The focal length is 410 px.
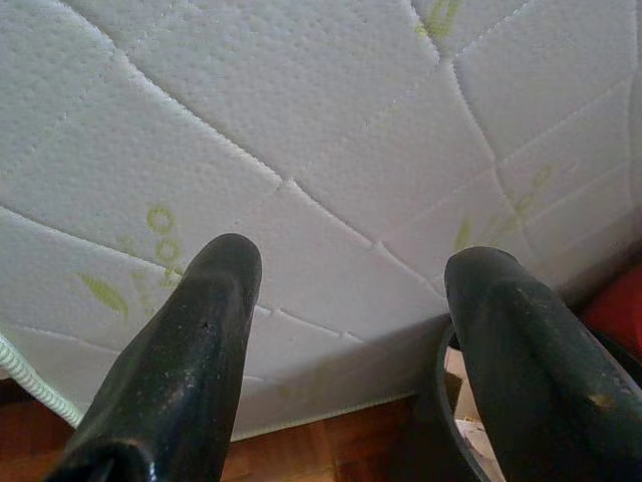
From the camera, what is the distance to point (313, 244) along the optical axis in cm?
28.7

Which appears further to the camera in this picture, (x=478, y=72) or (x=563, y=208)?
(x=563, y=208)

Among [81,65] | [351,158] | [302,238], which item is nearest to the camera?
[81,65]

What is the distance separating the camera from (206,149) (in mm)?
202

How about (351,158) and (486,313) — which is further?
(351,158)

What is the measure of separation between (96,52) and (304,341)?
1.027 ft

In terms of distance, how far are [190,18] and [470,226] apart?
26.0cm

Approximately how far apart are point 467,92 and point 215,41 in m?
0.138

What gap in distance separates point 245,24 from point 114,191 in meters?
0.105

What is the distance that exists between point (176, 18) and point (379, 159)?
5.14 inches

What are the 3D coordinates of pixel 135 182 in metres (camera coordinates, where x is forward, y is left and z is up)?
(0.205, 0.093, 0.029)

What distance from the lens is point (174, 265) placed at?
26.1 cm

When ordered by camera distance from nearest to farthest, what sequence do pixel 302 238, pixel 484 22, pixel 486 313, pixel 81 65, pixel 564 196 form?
pixel 486 313
pixel 81 65
pixel 484 22
pixel 302 238
pixel 564 196

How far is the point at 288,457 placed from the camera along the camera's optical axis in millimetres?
606

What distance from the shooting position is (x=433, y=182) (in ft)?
0.898

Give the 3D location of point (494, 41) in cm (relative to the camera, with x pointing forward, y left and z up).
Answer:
(20.5, -8.8, 10.0)

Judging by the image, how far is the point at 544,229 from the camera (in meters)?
0.381

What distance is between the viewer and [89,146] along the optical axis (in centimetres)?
18.4

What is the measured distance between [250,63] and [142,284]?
6.46 inches

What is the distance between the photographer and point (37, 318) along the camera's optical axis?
26.5cm

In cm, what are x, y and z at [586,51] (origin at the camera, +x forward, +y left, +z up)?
(22.9, -15.1, 10.6)

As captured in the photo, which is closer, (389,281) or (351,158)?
(351,158)

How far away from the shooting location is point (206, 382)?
2.36 inches
